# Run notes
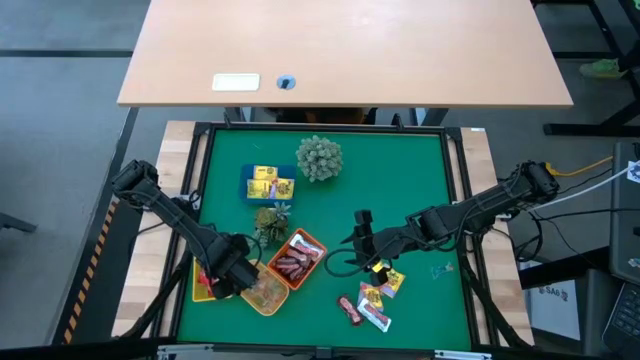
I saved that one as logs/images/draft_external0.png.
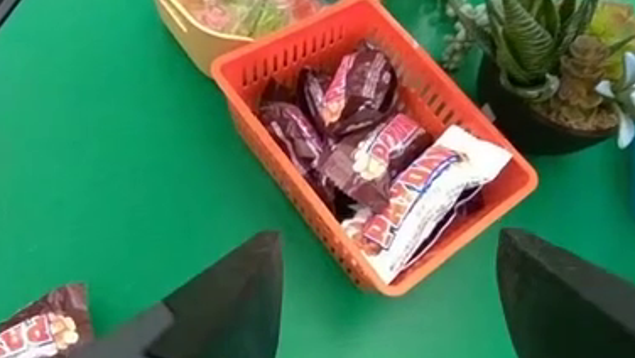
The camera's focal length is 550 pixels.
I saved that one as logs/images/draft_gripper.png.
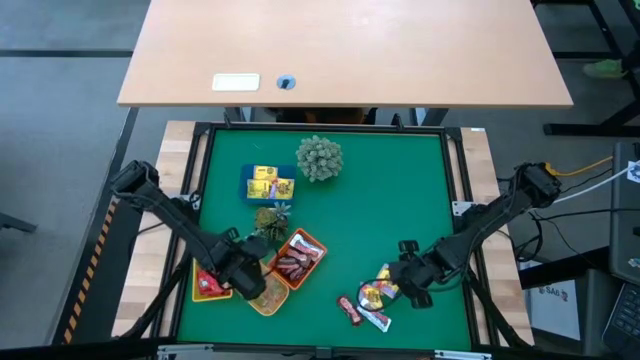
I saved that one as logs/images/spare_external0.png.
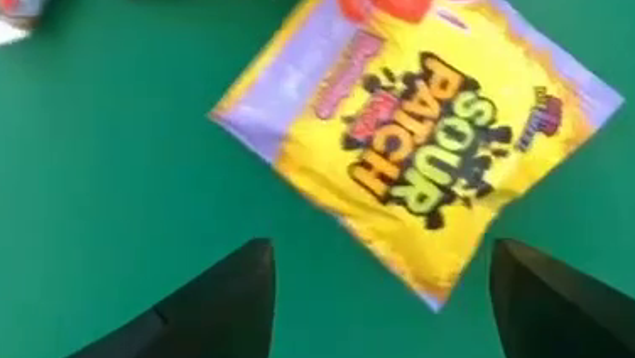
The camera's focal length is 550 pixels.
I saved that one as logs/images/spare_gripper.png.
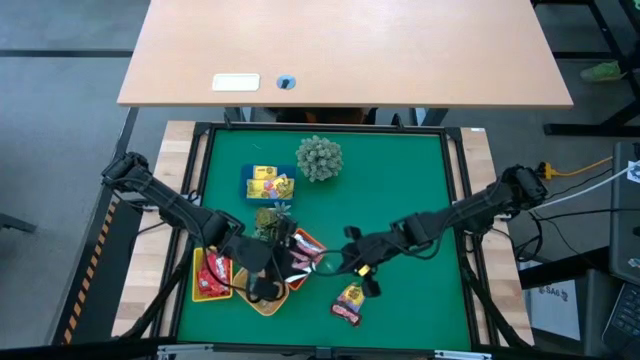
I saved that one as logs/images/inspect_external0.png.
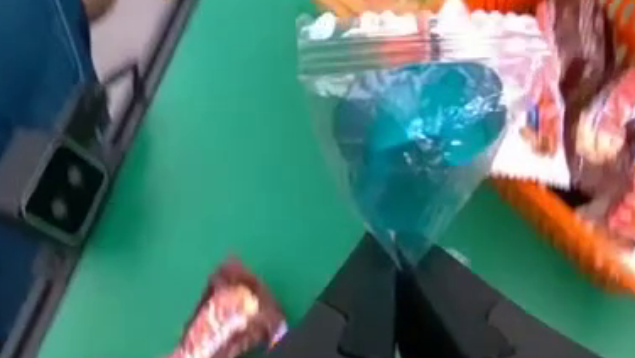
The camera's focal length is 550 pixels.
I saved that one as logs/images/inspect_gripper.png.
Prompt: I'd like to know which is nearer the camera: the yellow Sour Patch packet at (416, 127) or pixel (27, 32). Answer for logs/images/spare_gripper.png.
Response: the yellow Sour Patch packet at (416, 127)

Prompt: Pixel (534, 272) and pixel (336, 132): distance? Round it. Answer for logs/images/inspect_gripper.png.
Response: 19 centimetres

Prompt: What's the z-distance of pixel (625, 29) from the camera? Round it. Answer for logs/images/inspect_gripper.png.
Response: 25 centimetres

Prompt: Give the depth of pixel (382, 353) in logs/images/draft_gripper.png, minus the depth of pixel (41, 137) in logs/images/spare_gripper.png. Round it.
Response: 13 centimetres

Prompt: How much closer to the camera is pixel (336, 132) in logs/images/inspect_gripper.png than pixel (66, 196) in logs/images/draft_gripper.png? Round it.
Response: 22 centimetres

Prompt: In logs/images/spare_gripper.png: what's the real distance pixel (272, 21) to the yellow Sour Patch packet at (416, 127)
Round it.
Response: 5 centimetres

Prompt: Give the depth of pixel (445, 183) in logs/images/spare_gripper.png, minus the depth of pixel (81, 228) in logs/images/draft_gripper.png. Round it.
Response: -16 centimetres

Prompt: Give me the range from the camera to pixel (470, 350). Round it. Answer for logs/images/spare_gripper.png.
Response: 16 centimetres

